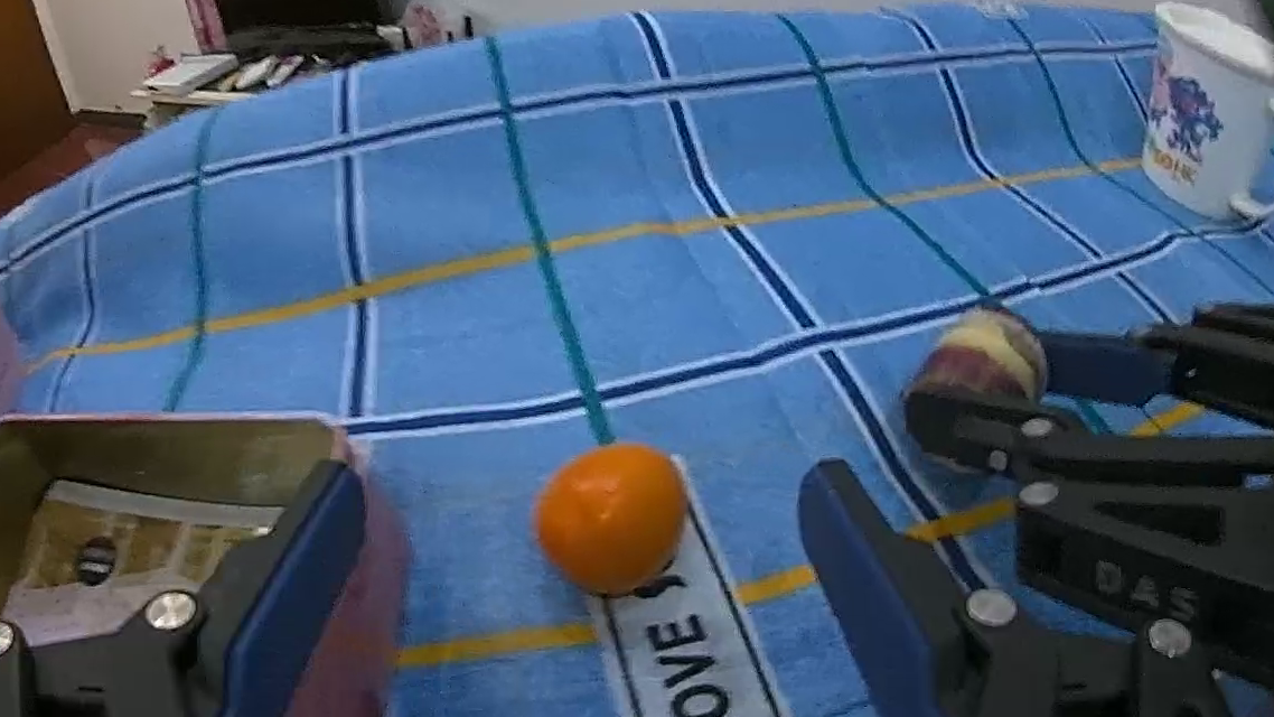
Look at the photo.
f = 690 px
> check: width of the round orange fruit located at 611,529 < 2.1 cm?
No.
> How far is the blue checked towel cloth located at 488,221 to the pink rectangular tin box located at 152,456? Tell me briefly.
Estimated: 16.6 cm.
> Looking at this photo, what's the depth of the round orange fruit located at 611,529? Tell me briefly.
About 15.1 cm from the camera.
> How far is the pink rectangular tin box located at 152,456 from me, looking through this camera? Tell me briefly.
It's about 17.4 cm away.
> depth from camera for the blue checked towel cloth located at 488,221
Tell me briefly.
That's 28.8 cm.
